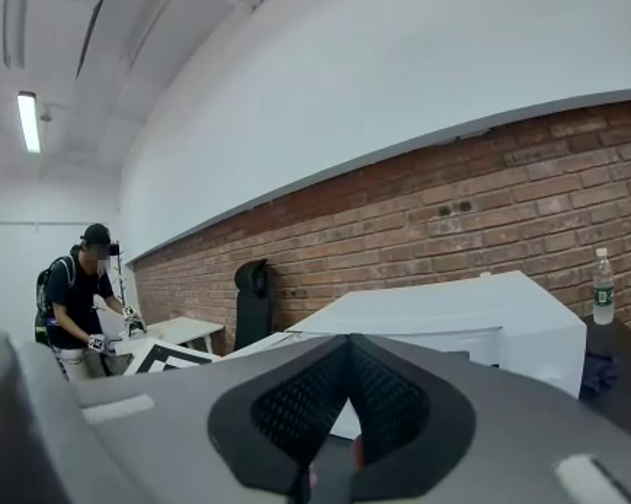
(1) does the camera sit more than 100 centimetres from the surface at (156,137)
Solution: Yes
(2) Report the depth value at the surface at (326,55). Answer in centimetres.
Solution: 69.8
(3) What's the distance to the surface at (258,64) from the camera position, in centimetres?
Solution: 94.3
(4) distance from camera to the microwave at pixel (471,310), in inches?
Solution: 11.5
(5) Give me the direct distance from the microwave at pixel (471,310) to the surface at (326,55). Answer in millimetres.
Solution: 1009
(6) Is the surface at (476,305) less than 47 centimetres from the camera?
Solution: Yes
